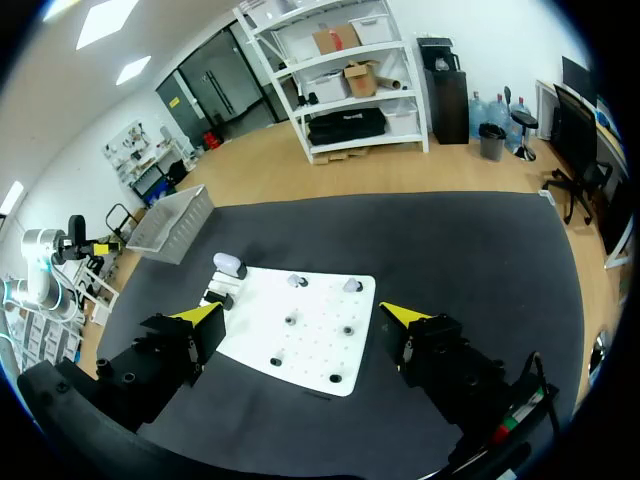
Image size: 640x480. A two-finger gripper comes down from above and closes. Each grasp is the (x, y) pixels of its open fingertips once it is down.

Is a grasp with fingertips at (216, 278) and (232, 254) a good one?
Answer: Yes

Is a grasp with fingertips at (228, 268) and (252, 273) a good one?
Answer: No

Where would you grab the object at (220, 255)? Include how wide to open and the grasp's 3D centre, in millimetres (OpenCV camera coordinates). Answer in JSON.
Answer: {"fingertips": [[223, 284], [241, 253]], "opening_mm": 66, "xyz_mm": [-133, 63, 355]}

